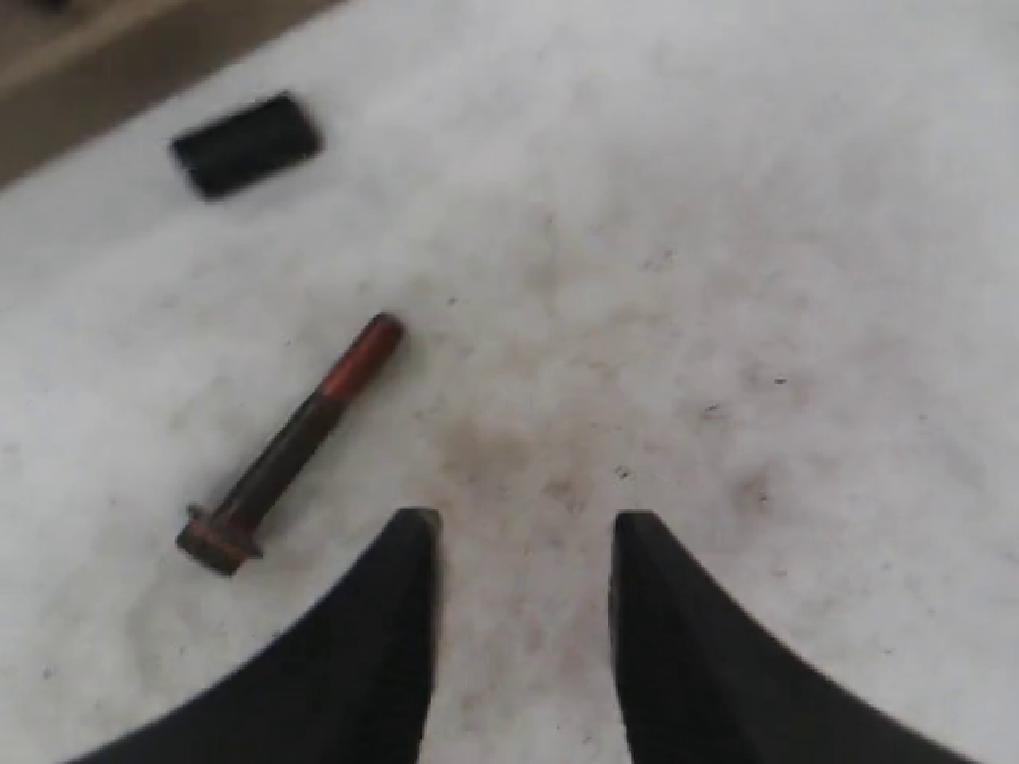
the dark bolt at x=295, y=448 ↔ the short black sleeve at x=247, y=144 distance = 7.9 cm.
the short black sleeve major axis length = 3.5 cm.
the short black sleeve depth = 20.3 cm.
